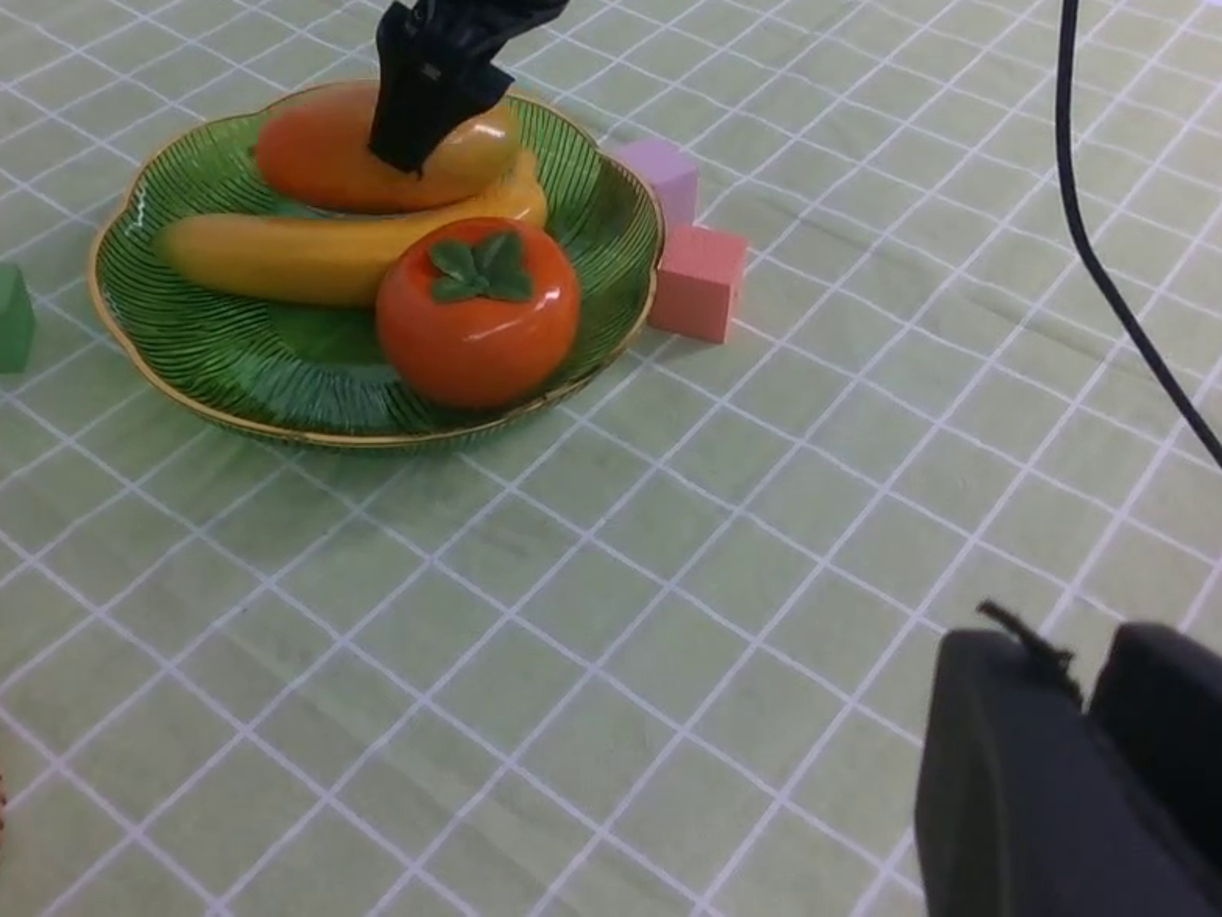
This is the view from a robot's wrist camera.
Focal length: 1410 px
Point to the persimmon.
x=477, y=314

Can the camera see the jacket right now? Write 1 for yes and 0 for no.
0

